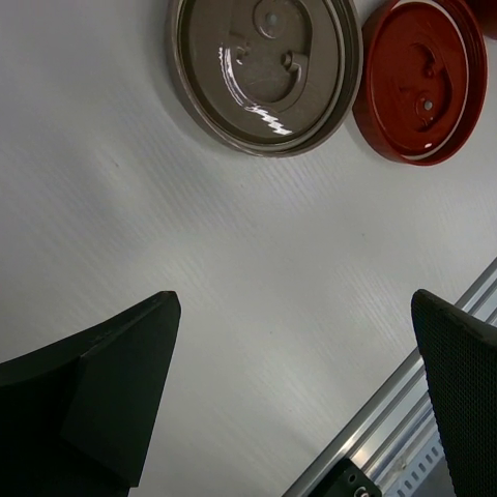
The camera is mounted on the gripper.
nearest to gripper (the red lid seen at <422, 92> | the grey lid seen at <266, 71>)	the grey lid
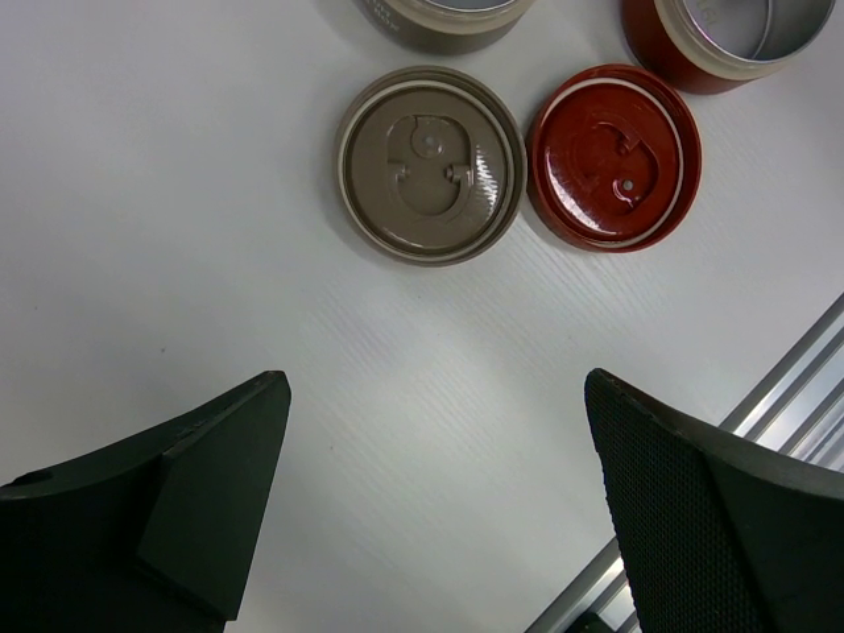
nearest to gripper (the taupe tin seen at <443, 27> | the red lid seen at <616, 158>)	the taupe tin
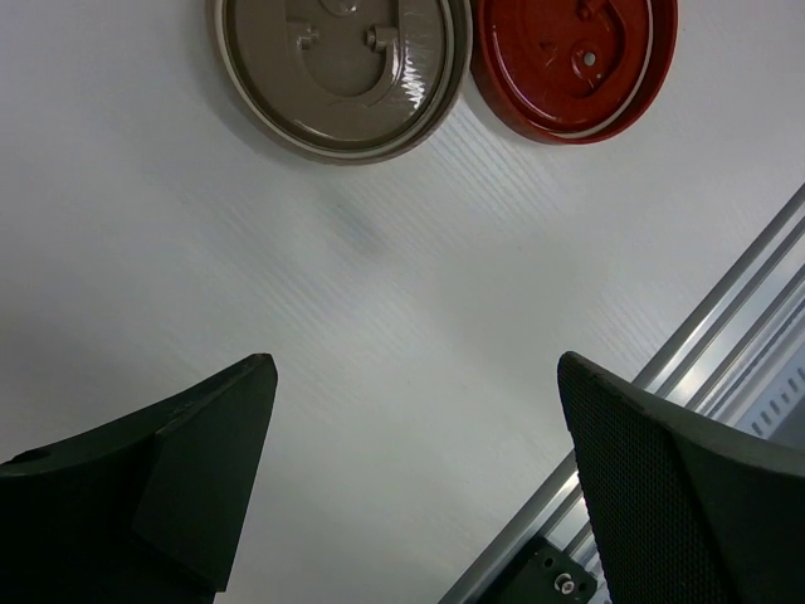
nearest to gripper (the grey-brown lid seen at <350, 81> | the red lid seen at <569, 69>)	the grey-brown lid
